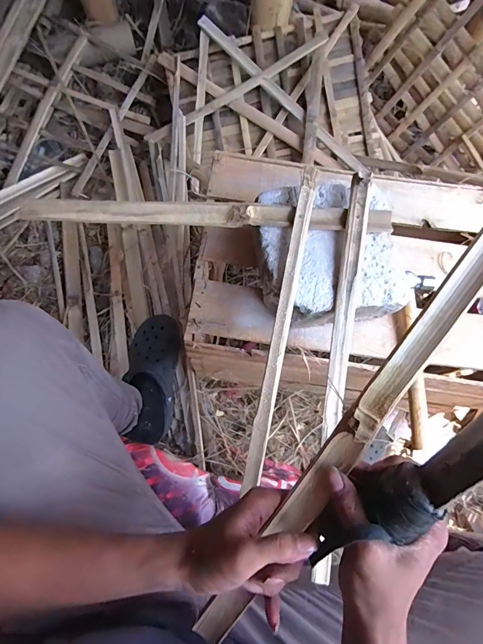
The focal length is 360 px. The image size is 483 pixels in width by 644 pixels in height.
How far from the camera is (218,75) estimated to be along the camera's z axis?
3.202 ft

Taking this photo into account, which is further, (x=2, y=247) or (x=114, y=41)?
(x=114, y=41)

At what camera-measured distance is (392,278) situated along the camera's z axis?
494 mm

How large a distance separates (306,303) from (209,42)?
88.6cm

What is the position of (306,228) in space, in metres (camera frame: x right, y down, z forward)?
(0.089, -0.128, 0.492)

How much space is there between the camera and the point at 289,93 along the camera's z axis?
953 millimetres

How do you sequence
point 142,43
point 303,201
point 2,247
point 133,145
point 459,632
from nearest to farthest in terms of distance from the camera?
point 459,632 → point 303,201 → point 2,247 → point 133,145 → point 142,43

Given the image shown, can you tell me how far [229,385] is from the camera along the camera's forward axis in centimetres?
85.4

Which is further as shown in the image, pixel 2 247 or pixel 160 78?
pixel 160 78

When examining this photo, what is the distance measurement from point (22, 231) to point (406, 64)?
1136 mm

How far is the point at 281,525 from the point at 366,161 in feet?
2.90

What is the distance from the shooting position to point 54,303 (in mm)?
908

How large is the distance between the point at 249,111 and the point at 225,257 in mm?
574

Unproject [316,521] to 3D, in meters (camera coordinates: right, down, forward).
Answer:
(0.063, 0.169, 0.304)

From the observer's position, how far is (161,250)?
904 mm

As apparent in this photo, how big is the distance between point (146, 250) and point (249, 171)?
378mm

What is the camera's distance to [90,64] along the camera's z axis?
43.68 inches

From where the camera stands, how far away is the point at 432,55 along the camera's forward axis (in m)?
0.94

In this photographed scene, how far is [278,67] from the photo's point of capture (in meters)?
0.92

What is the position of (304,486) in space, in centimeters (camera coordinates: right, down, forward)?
(5.3, 13.9, 30.5)

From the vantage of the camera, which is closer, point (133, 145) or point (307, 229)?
point (307, 229)

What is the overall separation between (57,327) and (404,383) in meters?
0.38

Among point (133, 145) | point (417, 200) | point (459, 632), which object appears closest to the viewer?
point (459, 632)
